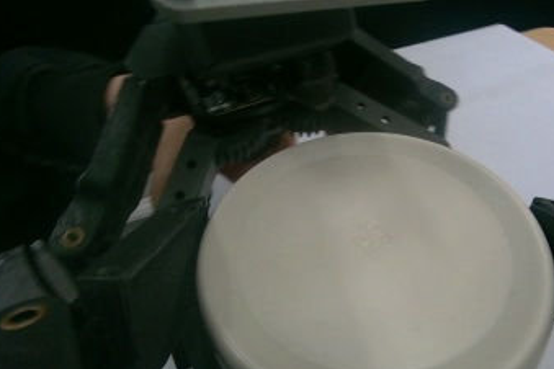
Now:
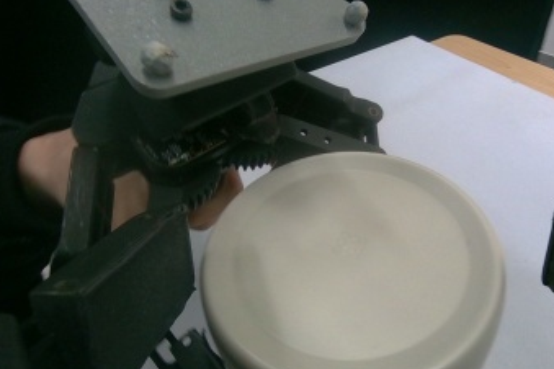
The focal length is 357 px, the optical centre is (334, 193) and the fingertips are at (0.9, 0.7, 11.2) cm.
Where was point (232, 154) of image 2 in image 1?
[280, 116]
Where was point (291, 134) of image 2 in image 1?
[347, 106]
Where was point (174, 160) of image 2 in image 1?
[213, 108]
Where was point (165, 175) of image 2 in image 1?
[205, 122]
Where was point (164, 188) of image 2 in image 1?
[201, 136]
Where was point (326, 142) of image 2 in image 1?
[382, 121]
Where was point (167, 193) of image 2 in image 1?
[203, 141]
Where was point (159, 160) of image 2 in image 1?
[199, 105]
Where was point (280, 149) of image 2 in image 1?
[331, 120]
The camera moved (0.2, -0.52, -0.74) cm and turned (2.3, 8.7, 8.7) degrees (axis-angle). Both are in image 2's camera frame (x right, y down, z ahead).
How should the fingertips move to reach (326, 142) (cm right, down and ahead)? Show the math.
Match in image 1: (382, 121)
Lens distortion: small
Corrected for the turn = (382, 121) rotated by (-2.3, -8.7, -8.7) degrees = (317, 134)
Shift in x = 317 - 326 = -9 px, too small to triangulate
Depth ≈ 15.5 cm
Right of the camera = (x - centre x) * depth / focal length = (326 - 334) * 15.5 / 357 = -0.3 cm
Down from the camera = (y - centre y) * depth / focal length = (142 - 193) * 15.5 / 357 = -2.2 cm
Offset = (right, down, depth) - fingertips = (-0.3, -2.2, 15.5) - (0.9, 0.7, 11.2) = (-1.2, -2.9, 4.3) cm
Is that point where the fingertips would close? no
